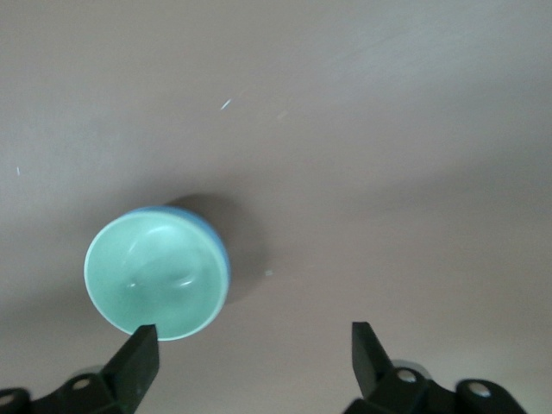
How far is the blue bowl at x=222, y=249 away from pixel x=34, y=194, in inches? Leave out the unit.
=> 8.8
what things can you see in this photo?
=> a round mint green and blue bowl or cup, and two black gripper fingers on a plain greyish surface.
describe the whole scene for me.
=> a single round, bowl-like container sits on a plain greyish surface, mint green inside with a bit of blue showing on the outside. two black gripper fingers with screws poke in from the bottom edge. the rest of the surface is mostly bare, with soft shadows and a few tiny specks.
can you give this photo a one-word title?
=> bowl
